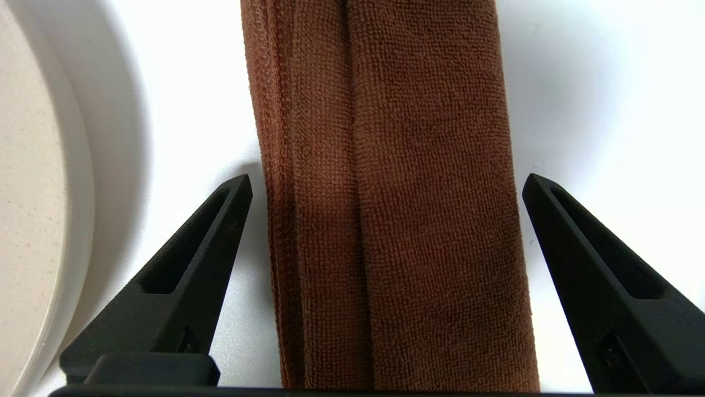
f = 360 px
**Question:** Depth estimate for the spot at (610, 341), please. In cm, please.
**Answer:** 8.1 cm

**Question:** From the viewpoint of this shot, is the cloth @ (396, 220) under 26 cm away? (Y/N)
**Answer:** Y

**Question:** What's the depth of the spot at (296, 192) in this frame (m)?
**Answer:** 0.106 m

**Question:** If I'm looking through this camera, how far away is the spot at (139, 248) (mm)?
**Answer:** 134 mm

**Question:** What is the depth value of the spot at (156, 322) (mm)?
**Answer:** 71 mm

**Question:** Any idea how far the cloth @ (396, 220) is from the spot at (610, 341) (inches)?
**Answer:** 2.3 in

